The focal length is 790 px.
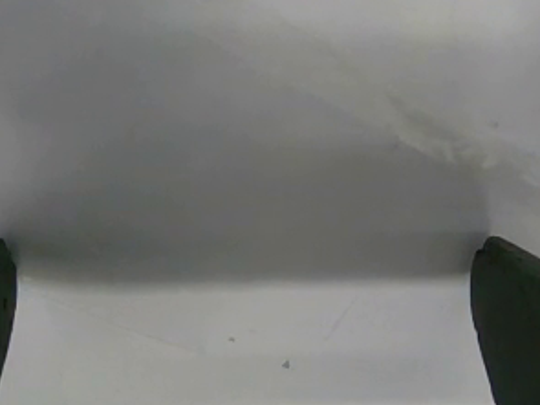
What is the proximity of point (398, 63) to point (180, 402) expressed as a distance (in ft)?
0.305

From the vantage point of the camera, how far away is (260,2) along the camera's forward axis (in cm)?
11.8

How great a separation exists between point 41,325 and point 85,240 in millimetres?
25

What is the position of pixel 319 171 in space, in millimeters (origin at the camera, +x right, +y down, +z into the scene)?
(9, -6, 138)

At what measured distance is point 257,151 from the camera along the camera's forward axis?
5.31 inches

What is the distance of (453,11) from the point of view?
119mm

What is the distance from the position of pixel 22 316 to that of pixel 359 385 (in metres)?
0.072

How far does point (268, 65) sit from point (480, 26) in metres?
0.033

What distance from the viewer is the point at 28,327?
0.161 meters

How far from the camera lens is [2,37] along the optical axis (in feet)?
0.397

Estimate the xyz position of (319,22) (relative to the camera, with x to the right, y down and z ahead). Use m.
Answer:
(0.008, -0.028, 0.120)

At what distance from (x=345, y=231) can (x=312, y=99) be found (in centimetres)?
2.9

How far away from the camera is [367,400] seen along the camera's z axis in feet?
0.582

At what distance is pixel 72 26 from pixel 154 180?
0.031m

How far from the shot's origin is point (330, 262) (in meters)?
0.151

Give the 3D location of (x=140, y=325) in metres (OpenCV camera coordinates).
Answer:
(-0.026, 0.025, 0.161)

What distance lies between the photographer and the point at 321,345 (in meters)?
0.166

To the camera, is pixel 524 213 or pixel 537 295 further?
pixel 524 213

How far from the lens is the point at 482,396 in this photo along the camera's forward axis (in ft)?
0.579
